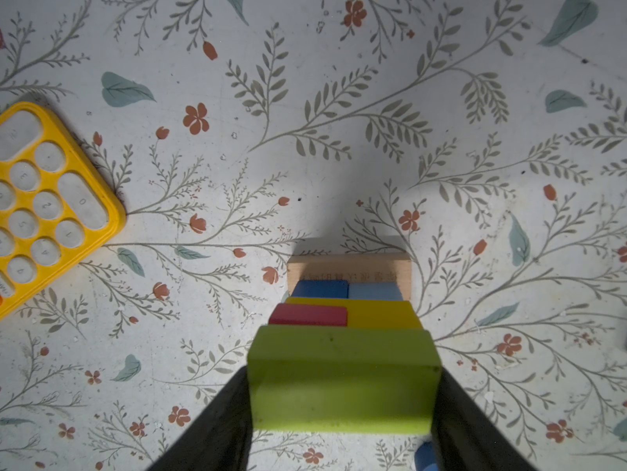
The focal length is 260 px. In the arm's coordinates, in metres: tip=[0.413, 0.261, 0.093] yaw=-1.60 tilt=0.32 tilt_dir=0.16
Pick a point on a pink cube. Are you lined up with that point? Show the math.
Pink cube: pixel (308, 315)
Spot straight below the gripper: (340, 380)
Offset right in the picture ≈ -0.013 m
Offset up in the picture ≈ 0.016 m
Picture right, in the arm's axes = (cos(yaw), sin(yaw)) = (cos(-1.60), sin(-1.60)) = (-0.029, -1.000)
Picture up, in the arm's axes = (-sin(yaw), cos(yaw)) = (1.000, -0.029)
Move = offset right × picture right + offset up × picture up = -0.013 × (-0.029, -1.000) + 0.016 × (1.000, -0.029) = (0.016, 0.013) m
New position = tip + move = (0.413, 0.261) + (0.016, 0.013) = (0.429, 0.274) m
Length of the move = √(0.016² + 0.013²) = 0.021 m
Lined up (within 0.02 m)? 0.021 ≥ 0.02, so no
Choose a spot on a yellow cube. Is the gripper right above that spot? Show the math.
Yellow cube: pixel (381, 317)
Spot straight below the gripper: (340, 380)
Offset right in the picture ≈ 0.016 m
Offset up in the picture ≈ 0.013 m
Picture right, in the arm's axes = (cos(yaw), sin(yaw)) = (cos(-1.60), sin(-1.60)) = (-0.029, -1.000)
Picture up, in the arm's axes = (-sin(yaw), cos(yaw)) = (1.000, -0.029)
Move = offset right × picture right + offset up × picture up = 0.016 × (-0.029, -1.000) + 0.013 × (1.000, -0.029) = (0.013, -0.016) m
New position = tip + move = (0.413, 0.261) + (0.013, -0.016) = (0.426, 0.245) m
Length of the move = √(0.013² + (-0.016)²) = 0.021 m
Lined up (within 0.02 m)? 0.021 ≥ 0.02, so no
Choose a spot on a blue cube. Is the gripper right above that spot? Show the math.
Blue cube: pixel (319, 289)
Spot straight below the gripper: (340, 380)
Offset right in the picture ≈ -0.015 m
Offset up in the picture ≈ 0.011 m
Picture right, in the arm's axes = (cos(yaw), sin(yaw)) = (cos(-1.60), sin(-1.60)) = (-0.029, -1.000)
Picture up, in the arm's axes = (-sin(yaw), cos(yaw)) = (1.000, -0.029)
Move = offset right × picture right + offset up × picture up = -0.015 × (-0.029, -1.000) + 0.011 × (1.000, -0.029) = (0.011, 0.015) m
New position = tip + move = (0.413, 0.261) + (0.011, 0.015) = (0.424, 0.276) m
Length of the move = √(0.011² + 0.015²) = 0.019 m
Lined up (within 0.02 m)? 0.019 < 0.02, so yes
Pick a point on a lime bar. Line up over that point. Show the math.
Lime bar: pixel (343, 375)
Spot straight below the gripper: (340, 380)
Offset right in the picture ≈ 0.002 m
Offset up in the picture ≈ 0.010 m
Picture right, in the arm's axes = (cos(yaw), sin(yaw)) = (cos(-1.60), sin(-1.60)) = (-0.029, -1.000)
Picture up, in the arm's axes = (-sin(yaw), cos(yaw)) = (1.000, -0.029)
Move = offset right × picture right + offset up × picture up = 0.002 × (-0.029, -1.000) + 0.010 × (1.000, -0.029) = (0.010, -0.002) m
New position = tip + move = (0.413, 0.261) + (0.010, -0.002) = (0.423, 0.259) m
Length of the move = √(0.010² + (-0.002)²) = 0.010 m
Lined up before the move (within 0.02 m)? 0.010 < 0.02, so yes
